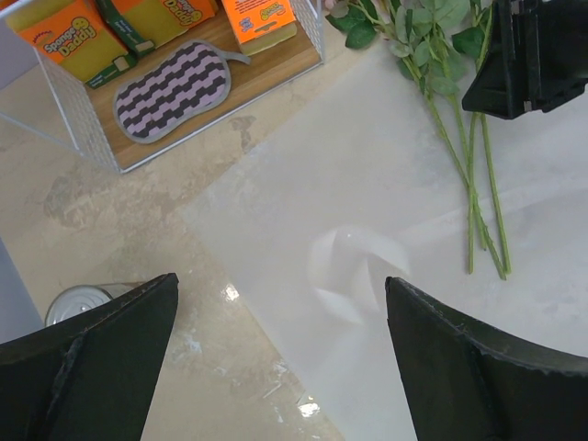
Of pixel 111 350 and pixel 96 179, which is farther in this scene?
pixel 96 179

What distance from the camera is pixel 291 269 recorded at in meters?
0.428

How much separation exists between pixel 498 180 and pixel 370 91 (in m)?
0.187

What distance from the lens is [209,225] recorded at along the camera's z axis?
44.5cm

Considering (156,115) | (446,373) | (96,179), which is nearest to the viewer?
(446,373)

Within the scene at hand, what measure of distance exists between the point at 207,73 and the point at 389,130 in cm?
23.3

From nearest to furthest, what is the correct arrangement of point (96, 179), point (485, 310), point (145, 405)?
point (145, 405)
point (485, 310)
point (96, 179)

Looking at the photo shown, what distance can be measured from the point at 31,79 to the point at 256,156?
1.130 ft

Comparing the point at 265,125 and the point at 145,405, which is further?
the point at 265,125

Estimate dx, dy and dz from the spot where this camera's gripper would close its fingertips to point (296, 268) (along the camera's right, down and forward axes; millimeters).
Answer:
(4, 30, 279)

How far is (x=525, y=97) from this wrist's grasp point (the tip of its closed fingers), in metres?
0.293

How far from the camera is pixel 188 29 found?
0.466 metres

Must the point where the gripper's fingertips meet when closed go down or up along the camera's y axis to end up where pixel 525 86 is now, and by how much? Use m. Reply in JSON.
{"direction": "up", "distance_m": 0.142}

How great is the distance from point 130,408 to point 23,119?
54.3 cm

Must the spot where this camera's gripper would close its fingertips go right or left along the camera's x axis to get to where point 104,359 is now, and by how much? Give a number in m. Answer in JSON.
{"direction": "left", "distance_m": 0.042}

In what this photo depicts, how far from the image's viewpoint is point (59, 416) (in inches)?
2.93

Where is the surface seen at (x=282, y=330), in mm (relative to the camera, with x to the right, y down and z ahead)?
(-20, 125, 420)

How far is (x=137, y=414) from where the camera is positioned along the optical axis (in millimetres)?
111

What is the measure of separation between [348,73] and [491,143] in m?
0.193

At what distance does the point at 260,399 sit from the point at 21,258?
0.360 metres

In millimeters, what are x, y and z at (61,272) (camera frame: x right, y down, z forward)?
(-308, 63, 457)

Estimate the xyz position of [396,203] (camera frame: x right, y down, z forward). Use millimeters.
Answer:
(115, -24, 426)

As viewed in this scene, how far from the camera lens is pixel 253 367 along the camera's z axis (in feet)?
1.373

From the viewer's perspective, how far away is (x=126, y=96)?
0.443 m

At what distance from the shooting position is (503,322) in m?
0.398

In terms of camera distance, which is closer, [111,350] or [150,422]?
[111,350]

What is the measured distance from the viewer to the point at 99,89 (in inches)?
18.39
